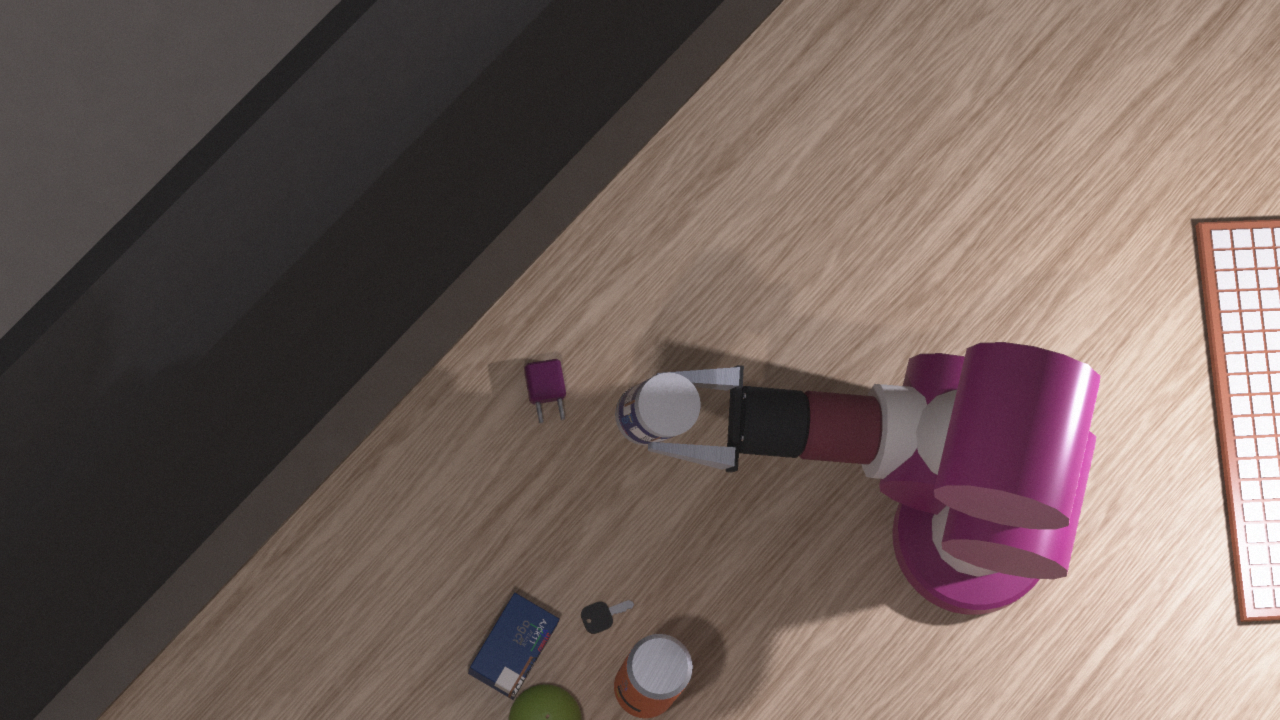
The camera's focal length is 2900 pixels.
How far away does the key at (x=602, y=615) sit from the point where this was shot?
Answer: That's 2.46m.
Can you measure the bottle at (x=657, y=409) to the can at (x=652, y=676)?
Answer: They're about 0.22m apart.
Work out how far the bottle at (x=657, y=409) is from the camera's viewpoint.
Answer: Maybe 2.30m.
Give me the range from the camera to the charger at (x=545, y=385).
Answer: Approximately 2.49m.
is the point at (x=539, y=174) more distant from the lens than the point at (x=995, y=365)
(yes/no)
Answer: yes
